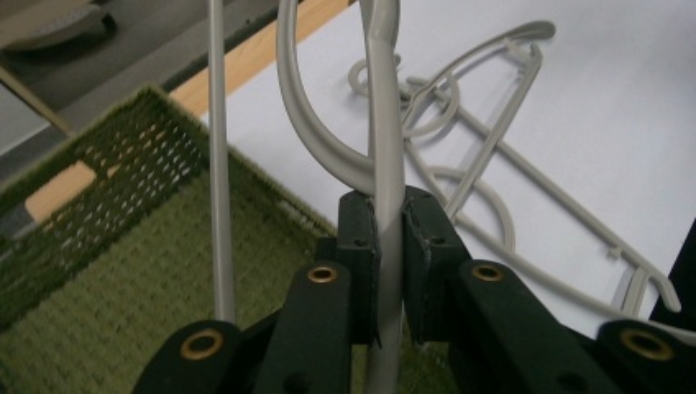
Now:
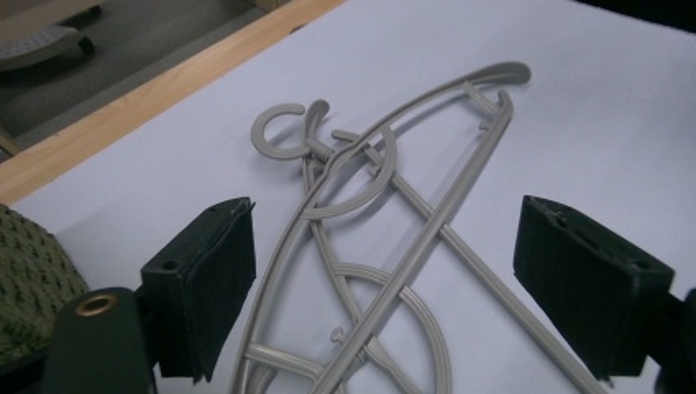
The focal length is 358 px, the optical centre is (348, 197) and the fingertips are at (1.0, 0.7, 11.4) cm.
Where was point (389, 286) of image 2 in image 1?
[466, 179]
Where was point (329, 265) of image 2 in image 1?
[420, 168]
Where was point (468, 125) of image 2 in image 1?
[508, 71]
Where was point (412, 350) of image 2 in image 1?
[486, 217]
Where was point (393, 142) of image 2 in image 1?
[455, 84]
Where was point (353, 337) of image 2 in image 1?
[446, 209]
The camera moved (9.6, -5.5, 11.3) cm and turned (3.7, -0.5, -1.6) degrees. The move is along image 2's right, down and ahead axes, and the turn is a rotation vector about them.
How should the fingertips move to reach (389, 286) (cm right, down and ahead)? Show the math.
Match in image 1: (466, 179)
Lens distortion: small
Corrected for the turn = (466, 179) rotated by (-3.7, 0.5, 1.6) degrees = (470, 205)
Shift in x = 470 - 389 = 81 px
Pixels from centre = 470 - 348 = 122 px
Depth = (focal length · move right - pixels from centre · move ahead) / shift = (358 · 9.6 - 122 · 11.3) / 81 = (3436.8 - 1378.6) / 81 = 2058.2 / 81 = 25.4 cm
Right of the camera = (x - centre x) · depth / focal length = (389 - 348) · 25.4 / 358 = 2.9 cm
Down from the camera = (y - centre y) · depth / focal length = (286 - 197) · 25.4 / 358 = 6.3 cm
Offset = (right, down, depth) - fingertips = (2.9, 6.3, 25.4) - (1.0, 0.7, 11.4) = (1.9, 5.6, 14.0) cm
If I closed now, would that point be between the fingertips? no
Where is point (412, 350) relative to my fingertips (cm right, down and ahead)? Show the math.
Match in image 1: (486, 217)
Lens distortion: small
Corrected for the turn = (486, 217) rotated by (-3.7, 0.5, 1.6) degrees = (490, 244)
Shift in y = 244 - 350 = -106 px
Pixels from centre = 244 - 197 = 47 px
Depth = (focal length · move down - pixels from centre · move ahead) / shift = (358 · (-5.5) - 47 · 11.3) / (-106) = (-1969 - 531.1) / (-106) = -2500.1 / (-106) = 23.6 cm
Right of the camera = (x - centre x) · depth / focal length = (412 - 348) · 23.6 / 358 = 4.2 cm
Down from the camera = (y - centre y) · depth / focal length = (350 - 197) · 23.6 / 358 = 10.1 cm
Offset = (right, down, depth) - fingertips = (4.2, 10.1, 23.6) - (1.0, 0.7, 11.4) = (3.2, 9.4, 12.2) cm
If I closed now, would that point be between the fingertips? no
